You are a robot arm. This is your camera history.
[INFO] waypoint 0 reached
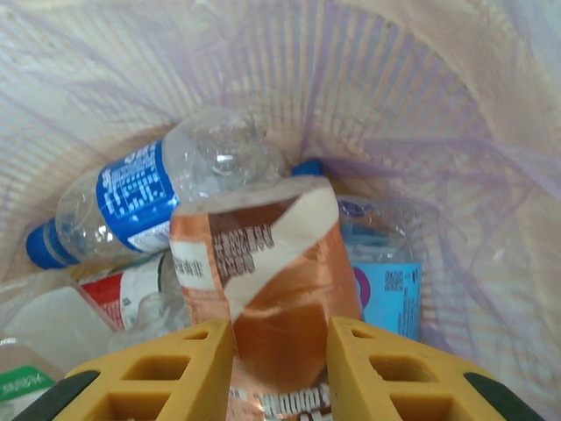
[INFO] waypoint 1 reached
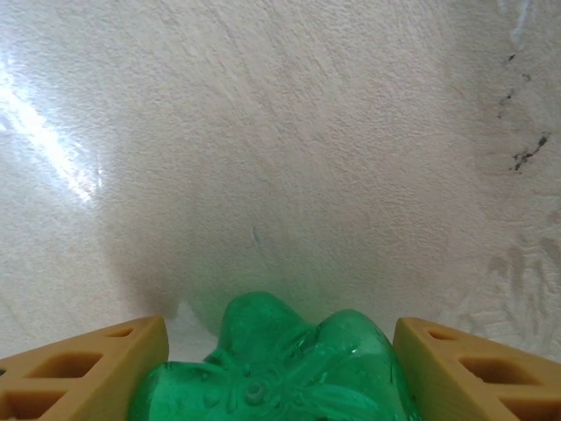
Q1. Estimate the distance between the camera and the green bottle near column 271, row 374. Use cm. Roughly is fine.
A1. 7

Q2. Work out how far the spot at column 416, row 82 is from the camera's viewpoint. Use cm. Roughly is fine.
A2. 7

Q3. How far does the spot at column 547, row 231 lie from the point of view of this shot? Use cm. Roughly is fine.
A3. 10

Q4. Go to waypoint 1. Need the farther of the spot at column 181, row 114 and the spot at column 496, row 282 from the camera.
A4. spot at column 496, row 282

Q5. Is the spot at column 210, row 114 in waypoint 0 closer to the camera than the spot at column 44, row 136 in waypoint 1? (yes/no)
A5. No.

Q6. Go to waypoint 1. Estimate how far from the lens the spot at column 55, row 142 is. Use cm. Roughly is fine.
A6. 7

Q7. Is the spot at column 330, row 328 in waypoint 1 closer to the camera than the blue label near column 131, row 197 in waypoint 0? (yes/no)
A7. Yes.

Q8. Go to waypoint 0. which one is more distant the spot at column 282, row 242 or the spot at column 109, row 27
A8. spot at column 109, row 27

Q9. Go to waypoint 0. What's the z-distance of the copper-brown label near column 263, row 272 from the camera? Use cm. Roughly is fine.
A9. 9

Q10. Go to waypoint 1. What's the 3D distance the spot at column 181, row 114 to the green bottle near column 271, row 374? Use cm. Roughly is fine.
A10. 6

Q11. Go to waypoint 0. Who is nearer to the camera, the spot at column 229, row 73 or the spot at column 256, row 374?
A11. spot at column 256, row 374

